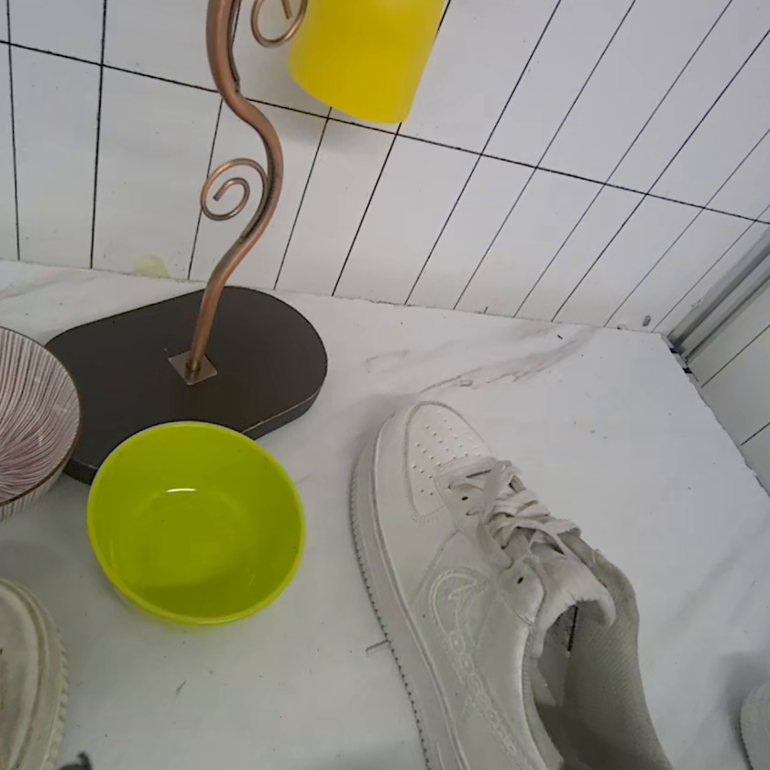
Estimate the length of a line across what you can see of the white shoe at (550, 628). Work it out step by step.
Real size: about 12.6 cm
Opposite edges: (403, 680), (633, 600)
Size in the image = sqrt((633 - 403)^2 + (680 - 600)^2) = 244 px
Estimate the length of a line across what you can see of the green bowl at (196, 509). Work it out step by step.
Real size: about 10.4 cm
Opposite edges: (196, 422), (196, 624)
Size in the image = 624 - 422 = 202 px
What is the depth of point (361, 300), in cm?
55.1
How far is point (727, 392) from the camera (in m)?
0.70
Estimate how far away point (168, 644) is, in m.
0.33
